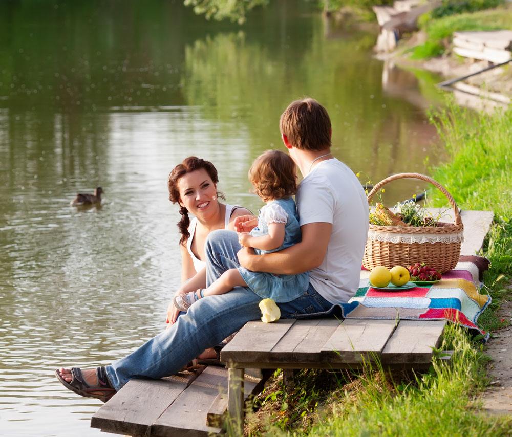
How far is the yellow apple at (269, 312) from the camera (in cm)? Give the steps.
Endpoints: (269, 298), (269, 323)
True span ≈ 12.0 cm
Span in pixels = 323 - 298 = 25 px
Focal length ≈ 1430 px
Distance from the camera = focal length * true span / span in pixels = 1430 * 12.0 / 25 = 686.4 cm
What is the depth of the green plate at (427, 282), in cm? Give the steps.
Endpoints: (410, 282), (439, 281)
True span ≈ 17.1 cm
Span in pixels = sqrt((439 - 410)^2 + (282 - 281)^2) = 29 px
Distance from the camera = focal length * true span / span in pixels = 1430 * 17.1 / 29 = 843.2 cm
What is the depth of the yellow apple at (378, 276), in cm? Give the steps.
Endpoints: (368, 276), (391, 276)
True span ≈ 13.1 cm
Span in pixels = 391 - 368 = 23 px
Distance from the camera = focal length * true span / span in pixels = 1430 * 13.1 / 23 = 814.5 cm
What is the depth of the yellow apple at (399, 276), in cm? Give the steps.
Endpoints: (390, 276), (410, 276)
True span ≈ 11.4 cm
Span in pixels = 410 - 390 = 20 px
Distance from the camera = focal length * true span / span in pixels = 1430 * 11.4 / 20 = 815.1 cm
